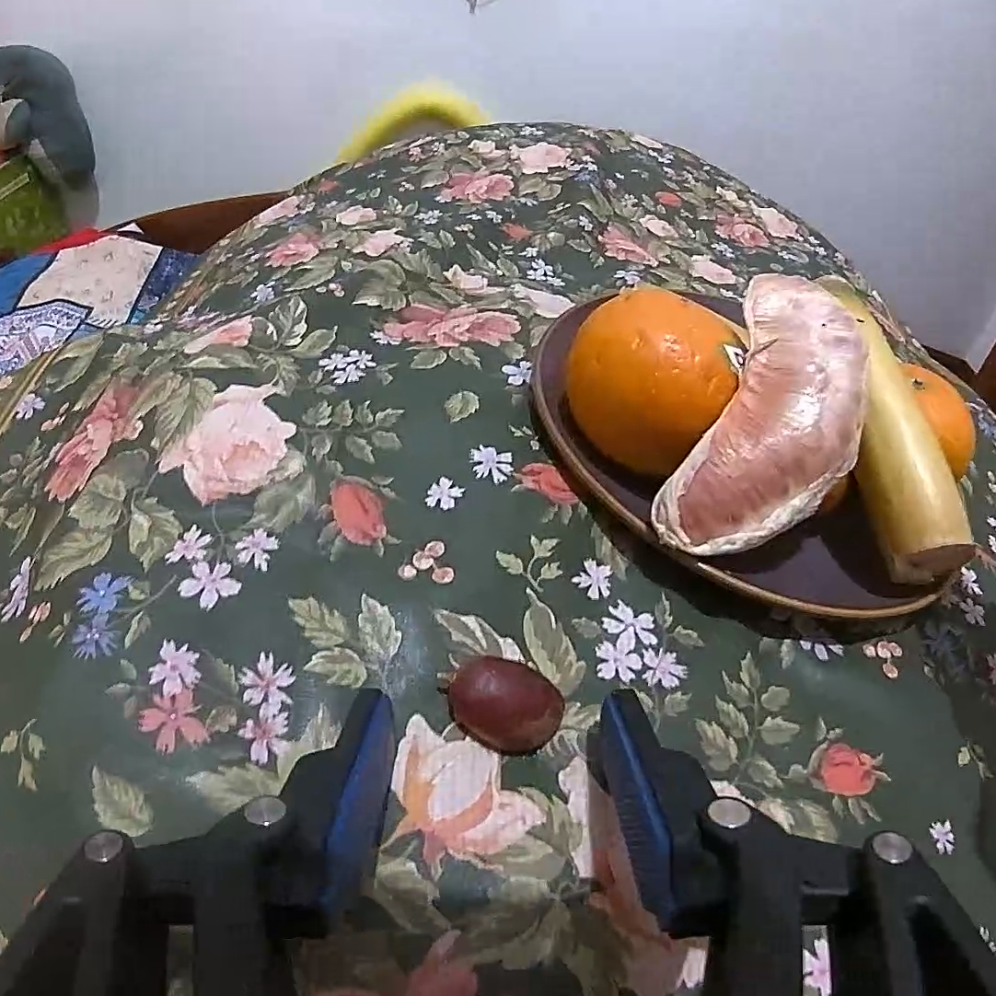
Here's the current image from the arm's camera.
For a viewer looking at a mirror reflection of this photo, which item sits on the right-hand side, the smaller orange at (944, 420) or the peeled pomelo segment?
the peeled pomelo segment

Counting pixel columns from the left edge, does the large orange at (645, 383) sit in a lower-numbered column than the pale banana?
yes

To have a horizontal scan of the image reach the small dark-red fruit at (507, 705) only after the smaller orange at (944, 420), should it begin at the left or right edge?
right

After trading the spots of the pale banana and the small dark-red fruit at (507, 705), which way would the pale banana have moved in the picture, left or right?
left

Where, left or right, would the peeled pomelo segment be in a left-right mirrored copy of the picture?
left

